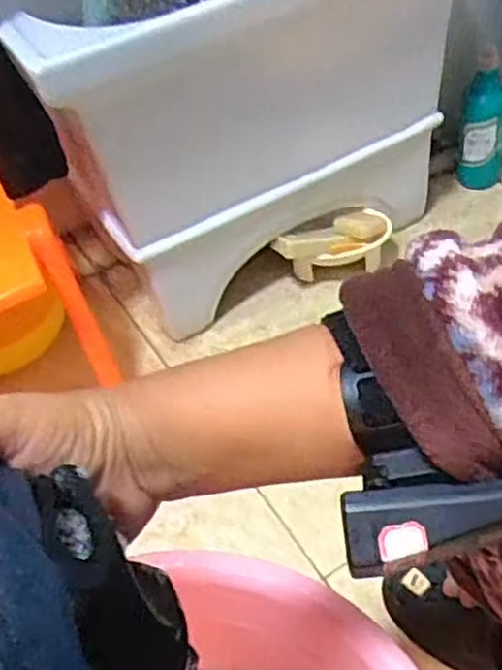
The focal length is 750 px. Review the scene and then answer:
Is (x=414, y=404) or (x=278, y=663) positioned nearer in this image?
(x=414, y=404)

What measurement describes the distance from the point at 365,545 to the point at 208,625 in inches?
17.23

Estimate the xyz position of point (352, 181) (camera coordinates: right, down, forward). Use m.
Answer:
(0.146, -0.217, 1.088)

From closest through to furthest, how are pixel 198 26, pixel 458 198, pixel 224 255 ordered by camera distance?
pixel 198 26 → pixel 224 255 → pixel 458 198

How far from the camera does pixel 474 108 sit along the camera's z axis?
1.162 meters

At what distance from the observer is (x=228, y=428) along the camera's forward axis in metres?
0.312

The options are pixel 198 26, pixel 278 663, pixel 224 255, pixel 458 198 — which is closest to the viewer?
pixel 278 663

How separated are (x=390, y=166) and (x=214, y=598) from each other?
0.699 m

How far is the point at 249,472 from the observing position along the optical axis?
0.323 metres

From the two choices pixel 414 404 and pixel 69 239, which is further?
pixel 69 239

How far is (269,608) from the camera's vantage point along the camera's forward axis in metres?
0.655

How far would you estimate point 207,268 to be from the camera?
106.9 centimetres

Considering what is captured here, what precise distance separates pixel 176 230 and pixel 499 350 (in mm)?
764

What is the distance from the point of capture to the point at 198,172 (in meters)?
0.944

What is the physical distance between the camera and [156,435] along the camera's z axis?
12.38 inches

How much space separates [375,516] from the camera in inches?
11.42

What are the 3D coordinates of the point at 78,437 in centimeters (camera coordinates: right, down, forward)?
(-6.8, 4.1, 30.6)

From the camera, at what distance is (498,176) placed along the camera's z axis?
1289 millimetres

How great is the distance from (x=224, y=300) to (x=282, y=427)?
831mm

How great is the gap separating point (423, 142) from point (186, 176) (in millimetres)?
390

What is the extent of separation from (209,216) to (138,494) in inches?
28.24

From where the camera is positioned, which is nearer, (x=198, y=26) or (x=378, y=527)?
(x=378, y=527)

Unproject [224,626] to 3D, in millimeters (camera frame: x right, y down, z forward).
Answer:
(-25, 267, 675)
